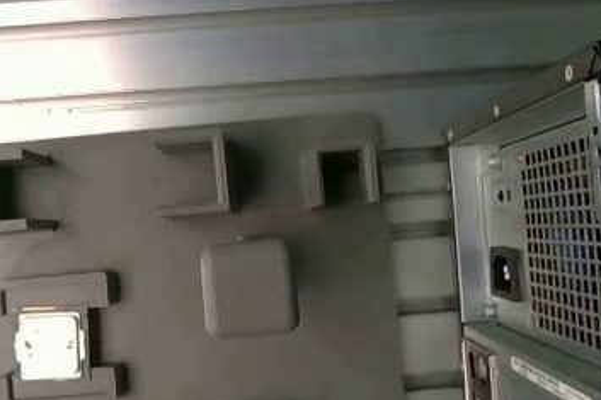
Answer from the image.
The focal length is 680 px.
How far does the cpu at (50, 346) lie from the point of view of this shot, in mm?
~332mm

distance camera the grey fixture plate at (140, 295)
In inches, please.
~13.6in

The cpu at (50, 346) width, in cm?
~3.5cm

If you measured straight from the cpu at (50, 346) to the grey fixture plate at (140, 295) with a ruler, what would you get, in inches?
~2.0in

